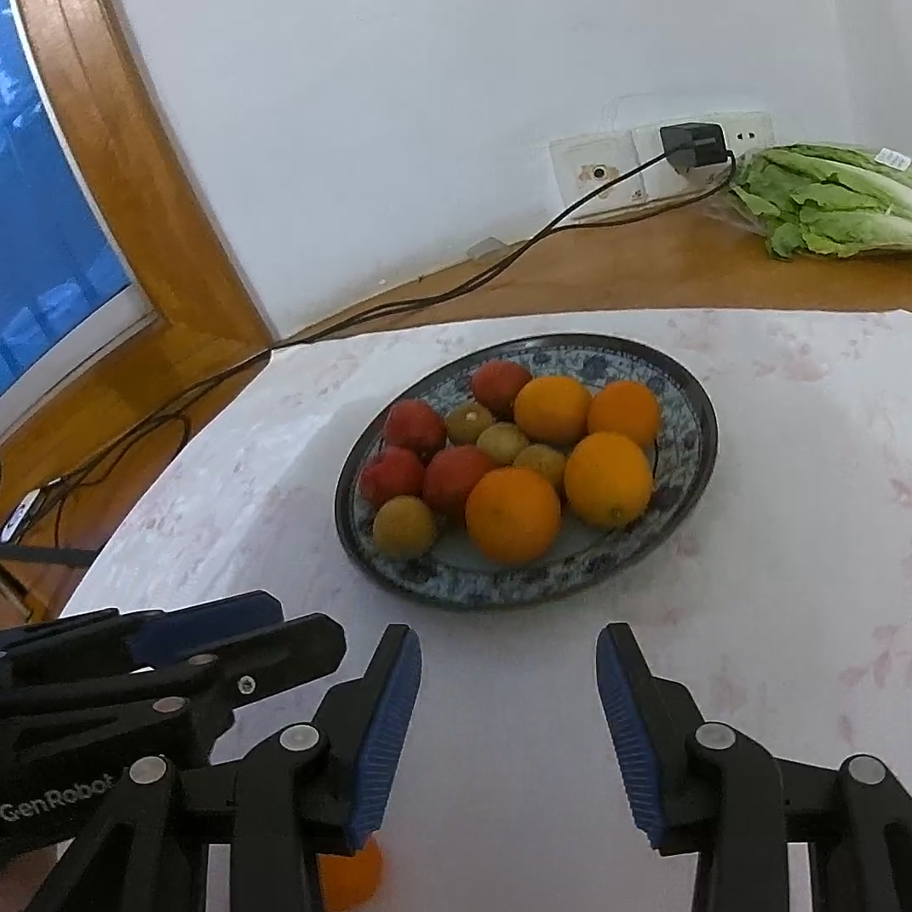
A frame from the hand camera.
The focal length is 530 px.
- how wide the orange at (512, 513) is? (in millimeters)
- 35 millimeters
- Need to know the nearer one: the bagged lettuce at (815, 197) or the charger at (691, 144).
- The bagged lettuce
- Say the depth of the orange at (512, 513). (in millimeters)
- 183 millimeters
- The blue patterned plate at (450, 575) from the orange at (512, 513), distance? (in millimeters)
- 41 millimeters
